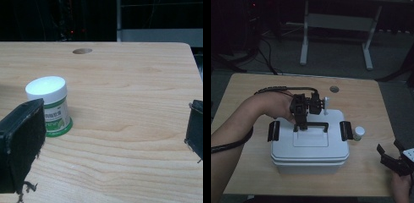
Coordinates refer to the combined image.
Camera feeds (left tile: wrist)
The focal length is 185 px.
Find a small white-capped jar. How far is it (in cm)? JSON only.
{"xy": [49, 105], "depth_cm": 17.8}
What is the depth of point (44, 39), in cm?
218.1
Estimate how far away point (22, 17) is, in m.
2.06
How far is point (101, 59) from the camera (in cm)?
39.6
